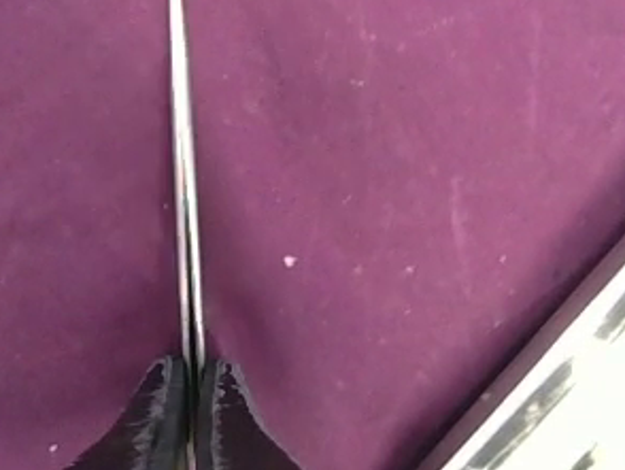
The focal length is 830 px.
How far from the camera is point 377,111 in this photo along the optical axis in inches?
5.67

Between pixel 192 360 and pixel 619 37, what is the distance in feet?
0.31

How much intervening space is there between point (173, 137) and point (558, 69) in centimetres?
6.9

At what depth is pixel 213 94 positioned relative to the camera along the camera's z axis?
13.6 cm

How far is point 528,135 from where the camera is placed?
0.15 meters

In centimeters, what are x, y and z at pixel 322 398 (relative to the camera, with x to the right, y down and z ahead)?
(0.2, 3.1, 15.8)

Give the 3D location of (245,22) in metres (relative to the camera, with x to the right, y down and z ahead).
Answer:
(-0.011, -0.034, 0.134)

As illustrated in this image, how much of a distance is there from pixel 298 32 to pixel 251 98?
0.01 metres

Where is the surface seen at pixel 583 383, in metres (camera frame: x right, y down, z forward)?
(0.054, 0.030, 0.172)

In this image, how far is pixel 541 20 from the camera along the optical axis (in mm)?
147

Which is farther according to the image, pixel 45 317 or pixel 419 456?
pixel 419 456

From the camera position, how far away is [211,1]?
131mm

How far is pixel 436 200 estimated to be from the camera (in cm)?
15.2

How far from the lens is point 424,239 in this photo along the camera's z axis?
153mm

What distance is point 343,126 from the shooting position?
14.3 cm

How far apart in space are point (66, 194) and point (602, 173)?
0.321 ft

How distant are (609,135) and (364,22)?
0.05 meters

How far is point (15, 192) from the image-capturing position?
0.13 metres

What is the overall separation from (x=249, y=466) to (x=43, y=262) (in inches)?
2.38

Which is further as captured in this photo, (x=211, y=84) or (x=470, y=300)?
(x=470, y=300)
